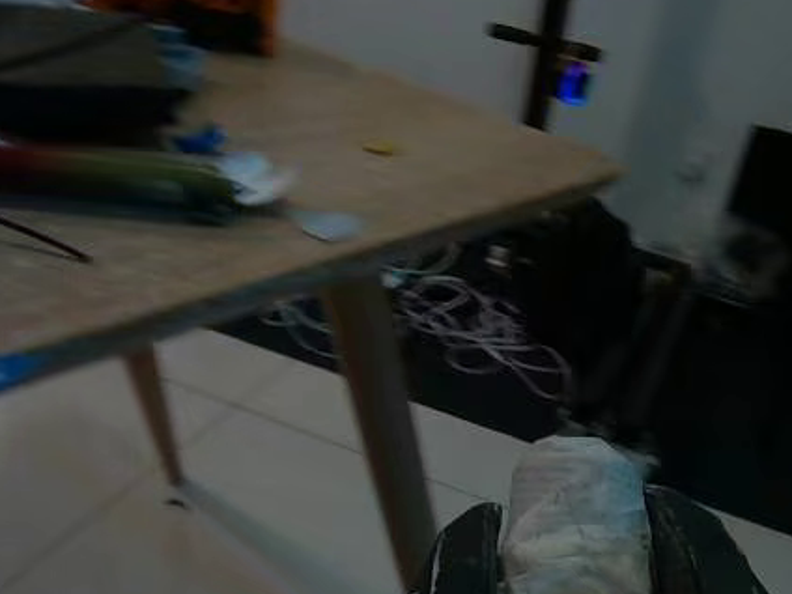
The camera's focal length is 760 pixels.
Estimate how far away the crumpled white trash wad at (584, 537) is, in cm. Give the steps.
Real size: about 1.9 cm
Edges: (501, 537), (650, 537)
Size in the image = 650 - 501 = 149 px
Distance from the camera = focal length * real size / size in the image = 760 * 1.9 / 149 = 9.7 cm
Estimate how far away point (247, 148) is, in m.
0.47
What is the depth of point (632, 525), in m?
0.09
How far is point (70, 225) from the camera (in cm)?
35.2
